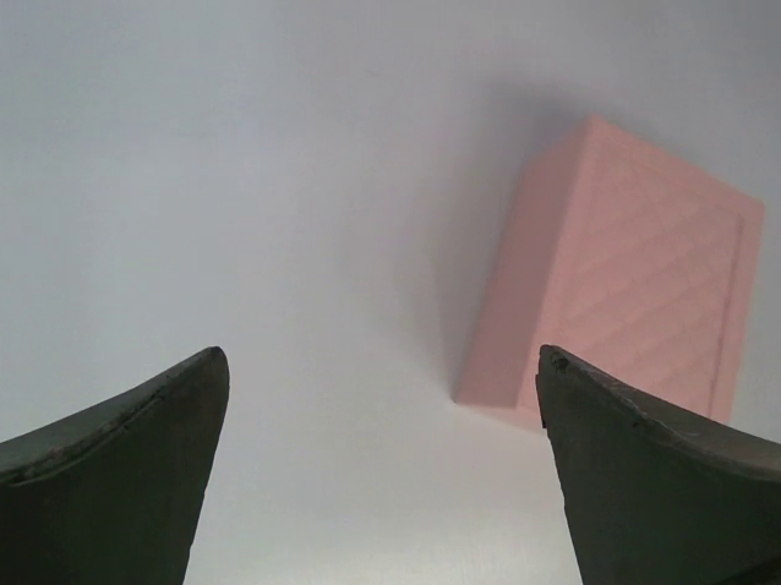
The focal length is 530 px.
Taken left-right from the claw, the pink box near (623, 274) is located 0.173 m to the right.
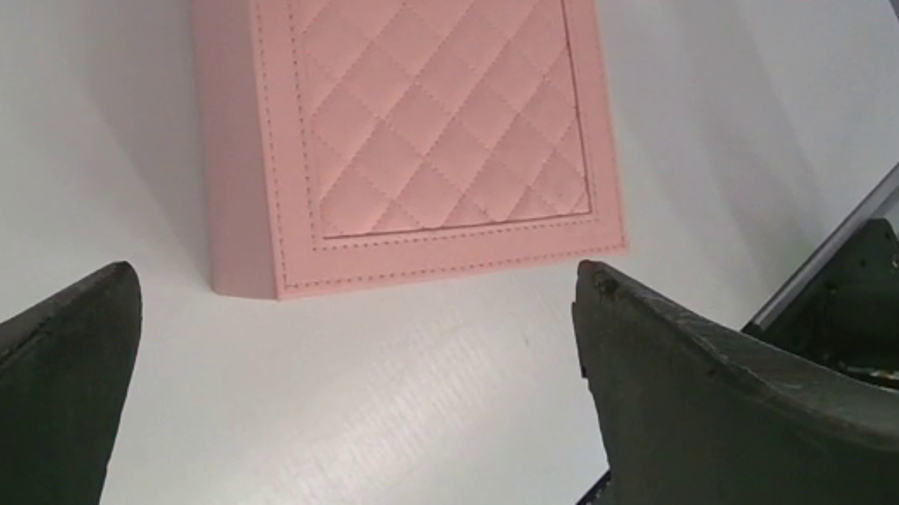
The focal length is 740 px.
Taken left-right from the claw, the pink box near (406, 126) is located 0.020 m to the right.
